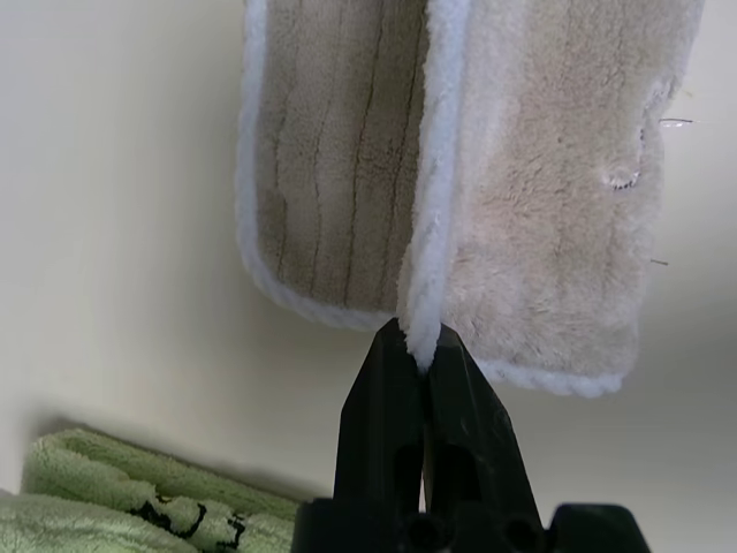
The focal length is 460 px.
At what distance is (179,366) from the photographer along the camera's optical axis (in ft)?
0.635

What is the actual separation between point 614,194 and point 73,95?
18.9 centimetres

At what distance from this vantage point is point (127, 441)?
204mm

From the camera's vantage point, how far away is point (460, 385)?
89 mm

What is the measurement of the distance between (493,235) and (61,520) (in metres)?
0.180

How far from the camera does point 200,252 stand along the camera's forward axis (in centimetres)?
17.7

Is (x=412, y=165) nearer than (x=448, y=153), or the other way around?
(x=448, y=153)

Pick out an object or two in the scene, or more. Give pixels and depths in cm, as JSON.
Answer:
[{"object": "plush green cloth", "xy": [128, 497], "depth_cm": 18.0}]

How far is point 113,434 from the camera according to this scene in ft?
0.669

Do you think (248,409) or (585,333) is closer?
(585,333)

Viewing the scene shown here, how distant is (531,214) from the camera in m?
0.139

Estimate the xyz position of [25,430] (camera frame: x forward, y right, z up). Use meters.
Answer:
(0.211, -0.160, -0.070)

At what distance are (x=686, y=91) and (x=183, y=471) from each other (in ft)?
0.774

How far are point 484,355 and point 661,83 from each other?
0.312 ft

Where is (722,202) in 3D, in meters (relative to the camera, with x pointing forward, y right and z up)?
(0.153, 0.121, 0.027)

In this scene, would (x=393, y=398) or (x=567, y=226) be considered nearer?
(x=393, y=398)

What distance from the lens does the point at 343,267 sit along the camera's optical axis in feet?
0.565

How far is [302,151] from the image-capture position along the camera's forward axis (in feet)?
0.527
